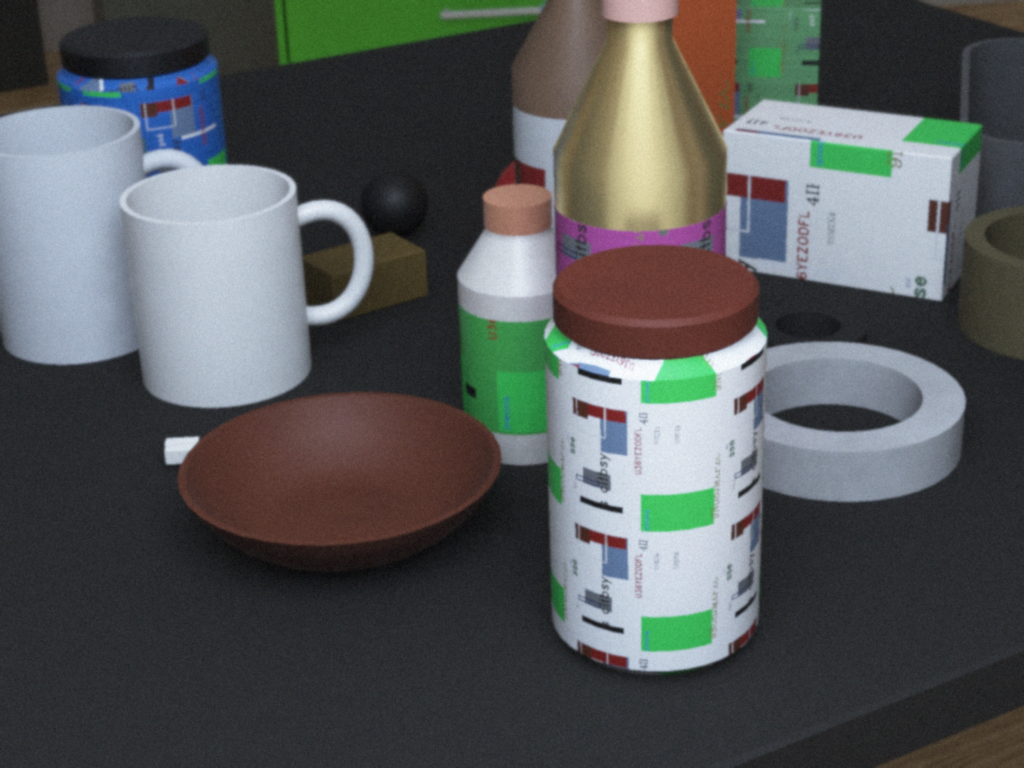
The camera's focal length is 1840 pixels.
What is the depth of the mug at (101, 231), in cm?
98.6
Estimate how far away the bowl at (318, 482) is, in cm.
75.0
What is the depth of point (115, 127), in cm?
96.6
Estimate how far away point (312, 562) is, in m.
0.720
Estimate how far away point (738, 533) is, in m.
0.660
